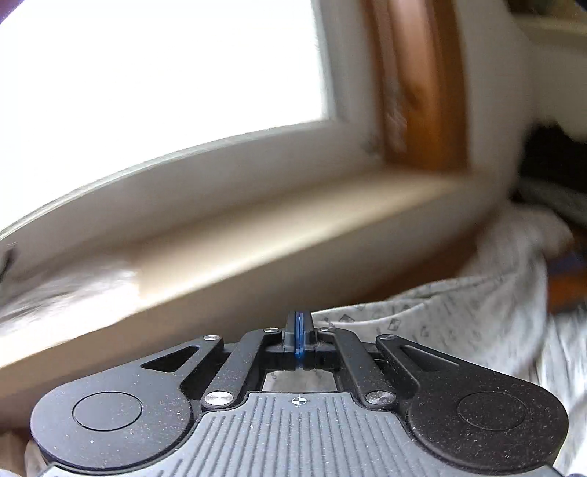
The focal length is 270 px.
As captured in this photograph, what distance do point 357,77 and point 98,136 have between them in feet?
1.061

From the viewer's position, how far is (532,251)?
0.282 meters

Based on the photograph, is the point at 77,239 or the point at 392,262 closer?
the point at 77,239

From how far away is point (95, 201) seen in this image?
0.214 m

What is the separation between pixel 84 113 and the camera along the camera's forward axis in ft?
0.634

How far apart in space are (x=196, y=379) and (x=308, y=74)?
351mm

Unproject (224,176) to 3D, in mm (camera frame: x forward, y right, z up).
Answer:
(277, -80, 76)

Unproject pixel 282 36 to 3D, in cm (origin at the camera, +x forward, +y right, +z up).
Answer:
(26.6, -2.1, 26.3)

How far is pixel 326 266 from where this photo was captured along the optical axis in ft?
0.816

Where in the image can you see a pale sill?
(279, 220)

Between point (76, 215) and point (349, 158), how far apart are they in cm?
33.1

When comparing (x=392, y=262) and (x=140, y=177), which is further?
(x=392, y=262)

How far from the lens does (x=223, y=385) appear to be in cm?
6.3

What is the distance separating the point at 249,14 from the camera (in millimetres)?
236

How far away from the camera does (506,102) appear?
345mm

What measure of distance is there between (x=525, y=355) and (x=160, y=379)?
26.0 cm

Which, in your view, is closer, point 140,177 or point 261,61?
point 140,177

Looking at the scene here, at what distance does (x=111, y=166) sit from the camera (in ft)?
0.746
